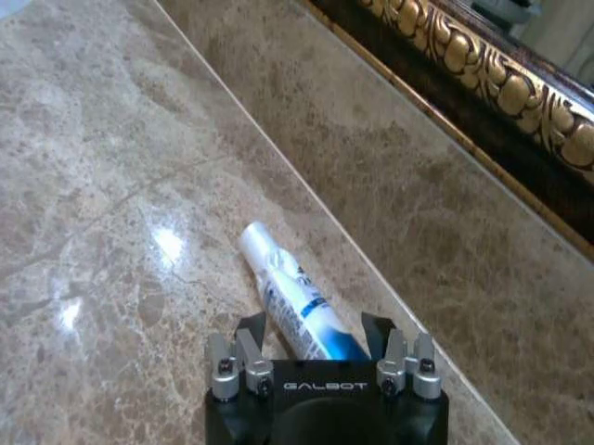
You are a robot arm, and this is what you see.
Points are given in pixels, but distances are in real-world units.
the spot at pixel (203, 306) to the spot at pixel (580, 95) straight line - 26.2 cm
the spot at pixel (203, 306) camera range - 24.2 cm
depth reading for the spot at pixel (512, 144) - 18.7 cm
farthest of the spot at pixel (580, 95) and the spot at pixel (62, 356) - The spot at pixel (62, 356)
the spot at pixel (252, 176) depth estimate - 33.3 cm
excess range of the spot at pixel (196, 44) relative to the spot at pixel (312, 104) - 12.8 cm
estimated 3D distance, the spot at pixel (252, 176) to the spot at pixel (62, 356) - 20.1 cm
